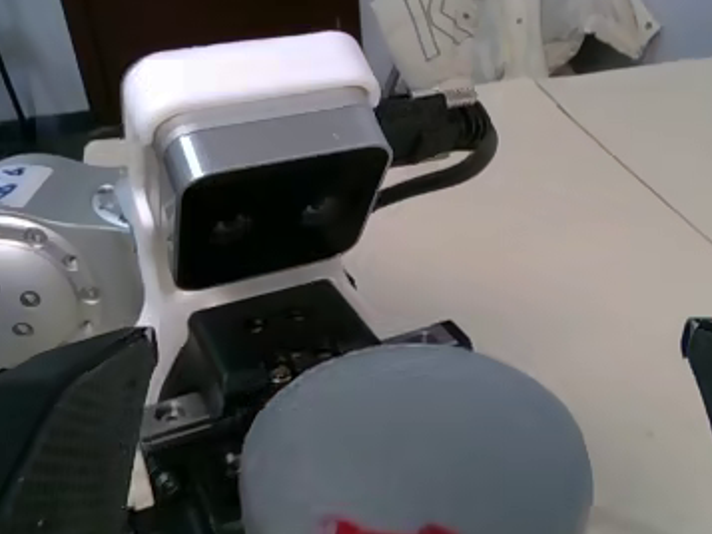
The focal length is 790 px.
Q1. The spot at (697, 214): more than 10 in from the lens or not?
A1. yes

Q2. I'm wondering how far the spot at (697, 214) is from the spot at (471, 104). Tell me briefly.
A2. The spot at (471, 104) and the spot at (697, 214) sit about 37.9 cm from each other.

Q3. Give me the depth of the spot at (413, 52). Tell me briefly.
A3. From the viewpoint of this photo, the spot at (413, 52) is 145.7 cm away.

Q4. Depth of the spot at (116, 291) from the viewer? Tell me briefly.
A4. The depth of the spot at (116, 291) is 23.0 cm.

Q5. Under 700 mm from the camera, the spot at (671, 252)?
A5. yes

